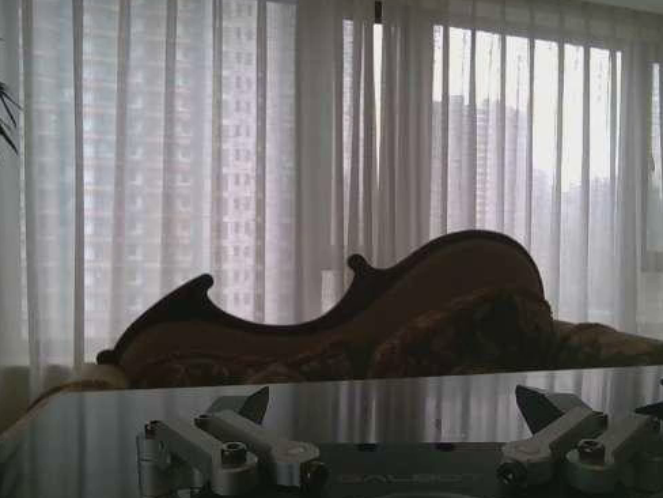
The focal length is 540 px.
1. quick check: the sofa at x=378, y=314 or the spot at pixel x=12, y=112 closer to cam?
The sofa at x=378, y=314.
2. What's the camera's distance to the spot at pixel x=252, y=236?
2.52 metres.
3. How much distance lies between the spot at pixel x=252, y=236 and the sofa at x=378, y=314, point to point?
0.82 metres.
